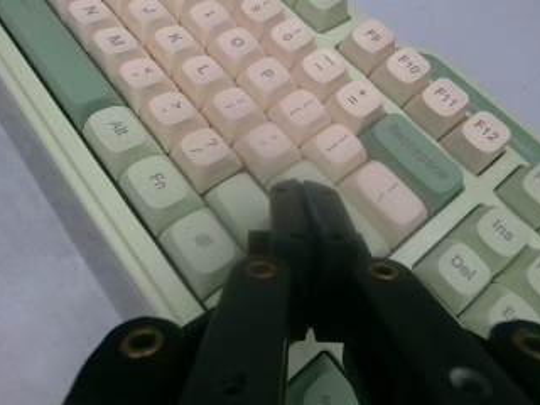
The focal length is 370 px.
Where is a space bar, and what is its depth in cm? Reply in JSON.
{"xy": [80, 88], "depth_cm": 12.2}
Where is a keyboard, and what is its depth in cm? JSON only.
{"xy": [194, 102], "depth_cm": 13.0}
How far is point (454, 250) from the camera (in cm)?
11.2
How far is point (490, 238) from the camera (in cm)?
11.3
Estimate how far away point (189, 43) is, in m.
0.137
